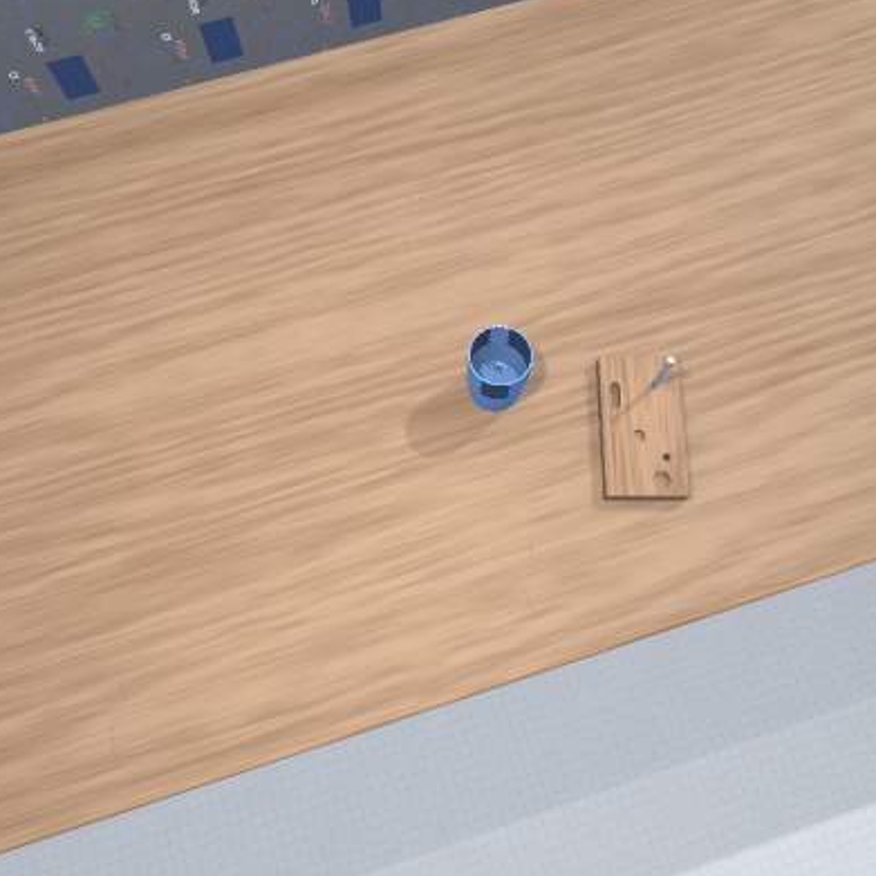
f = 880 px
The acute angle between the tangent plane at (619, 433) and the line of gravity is 90°.
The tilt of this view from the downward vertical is 16°.
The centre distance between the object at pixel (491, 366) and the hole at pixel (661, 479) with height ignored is 0.147 m.
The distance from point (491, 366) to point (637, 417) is 0.120 m.
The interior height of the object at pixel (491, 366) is 0.064 m.
